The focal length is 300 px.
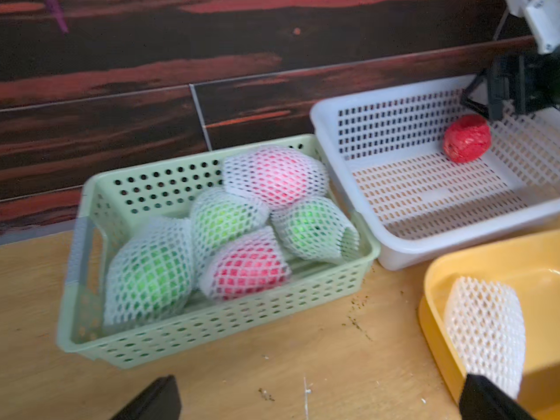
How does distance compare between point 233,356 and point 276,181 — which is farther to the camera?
point 276,181

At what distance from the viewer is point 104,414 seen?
0.956 ft

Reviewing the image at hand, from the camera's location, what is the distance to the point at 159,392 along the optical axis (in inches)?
3.64

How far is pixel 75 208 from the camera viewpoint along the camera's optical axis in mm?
454

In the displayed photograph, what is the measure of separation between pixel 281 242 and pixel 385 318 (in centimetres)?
14.8

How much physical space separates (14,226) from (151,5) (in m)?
0.343

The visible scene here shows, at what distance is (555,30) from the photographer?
29.0 cm

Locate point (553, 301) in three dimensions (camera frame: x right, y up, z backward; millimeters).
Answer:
(330, -103, -316)

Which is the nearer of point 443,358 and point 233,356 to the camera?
point 443,358

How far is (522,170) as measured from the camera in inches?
16.44

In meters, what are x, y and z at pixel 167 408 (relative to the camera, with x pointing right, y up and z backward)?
(-0.035, -0.059, -0.095)

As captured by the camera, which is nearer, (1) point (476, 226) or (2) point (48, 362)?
(1) point (476, 226)

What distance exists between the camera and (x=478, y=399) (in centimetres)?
7.1

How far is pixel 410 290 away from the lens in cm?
34.3

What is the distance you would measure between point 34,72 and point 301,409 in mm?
402

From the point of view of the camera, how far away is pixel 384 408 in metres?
0.270

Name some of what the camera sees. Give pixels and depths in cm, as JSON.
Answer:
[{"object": "white basket", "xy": [385, 126], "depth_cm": 45.8}, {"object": "green basket", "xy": [211, 332], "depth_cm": 30.5}]

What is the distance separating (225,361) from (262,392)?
0.161 feet
